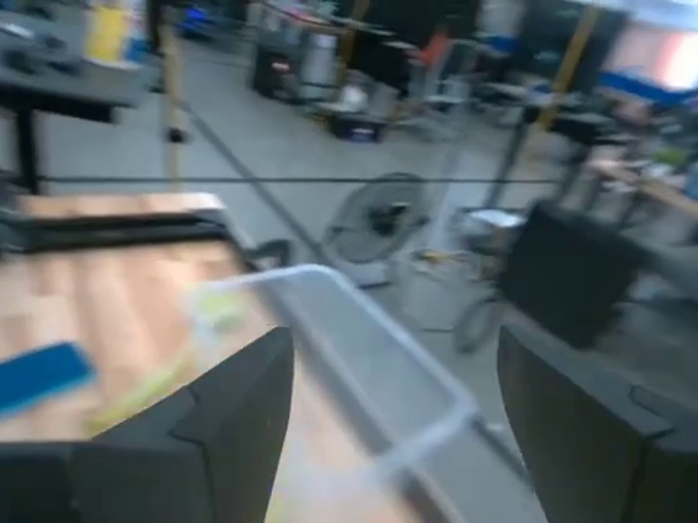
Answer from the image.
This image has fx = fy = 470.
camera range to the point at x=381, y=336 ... 0.5 m
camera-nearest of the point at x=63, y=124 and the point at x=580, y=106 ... The point at x=580, y=106
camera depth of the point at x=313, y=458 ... 0.5 m
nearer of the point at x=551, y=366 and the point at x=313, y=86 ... The point at x=551, y=366
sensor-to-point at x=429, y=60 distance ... 4.5 m
